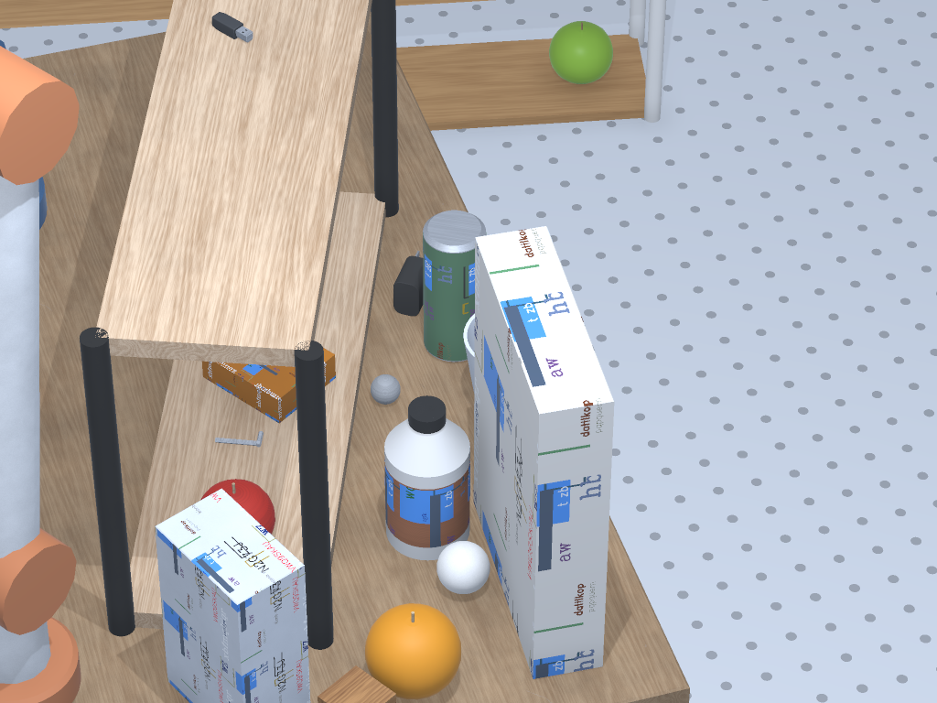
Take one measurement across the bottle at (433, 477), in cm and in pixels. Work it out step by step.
Real size ≈ 6.7 cm
Opposite edges: (385, 477), (469, 477)
Size in the image = 469 − 385 = 84 px
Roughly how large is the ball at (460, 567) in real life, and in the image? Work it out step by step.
Real size ≈ 4.2 cm
Opposite edges: (436, 567), (489, 567)
Size in the image = 489 − 436 = 53 px
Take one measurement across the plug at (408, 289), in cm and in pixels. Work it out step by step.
Real size ≈ 5.1 cm
Opposite edges: (408, 256), (408, 315)
Size in the image = 315 − 256 = 59 px
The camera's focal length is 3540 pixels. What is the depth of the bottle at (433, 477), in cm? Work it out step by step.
Depth = focal length × real size ÷ size in the image = 3540 × 6.7 ÷ 84 = 282.4 cm
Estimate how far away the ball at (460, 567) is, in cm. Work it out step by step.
Depth = focal length × real size ÷ size in the image = 3540 × 4.2 ÷ 53 = 280.5 cm
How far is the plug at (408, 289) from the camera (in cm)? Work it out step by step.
Depth = focal length × real size ÷ size in the image = 3540 × 5.1 ÷ 59 = 306.0 cm
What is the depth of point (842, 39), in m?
4.551
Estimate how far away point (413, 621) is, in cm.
273.1
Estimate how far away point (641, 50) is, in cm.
453.4
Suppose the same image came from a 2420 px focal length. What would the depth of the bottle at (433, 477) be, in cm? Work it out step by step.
Depth = focal length × real size ÷ size in the image = 2420 × 6.7 ÷ 84 = 193.0 cm
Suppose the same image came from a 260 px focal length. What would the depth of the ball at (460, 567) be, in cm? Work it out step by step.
Depth = focal length × real size ÷ size in the image = 260 × 4.2 ÷ 53 = 20.6 cm
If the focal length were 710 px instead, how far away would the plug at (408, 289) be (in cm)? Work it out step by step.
Depth = focal length × real size ÷ size in the image = 710 × 5.1 ÷ 59 = 61.4 cm
